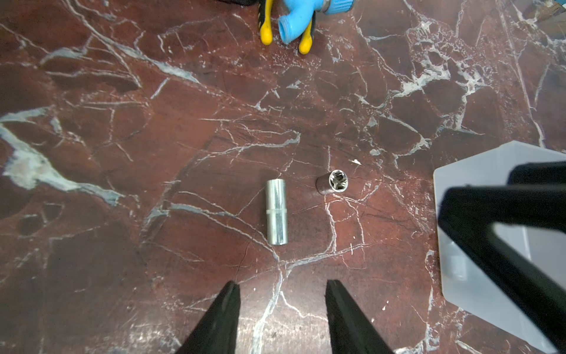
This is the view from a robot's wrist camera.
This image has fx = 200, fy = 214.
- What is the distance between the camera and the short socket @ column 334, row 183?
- Around 16.4 cm.
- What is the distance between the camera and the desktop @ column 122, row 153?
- Around 14.4 cm.
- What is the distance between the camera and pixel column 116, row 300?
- Around 13.0 cm.
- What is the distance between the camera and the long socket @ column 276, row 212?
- Around 15.5 cm.
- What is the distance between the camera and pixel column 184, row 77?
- Around 16.6 cm.
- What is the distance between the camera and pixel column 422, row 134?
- Around 23.5 cm.
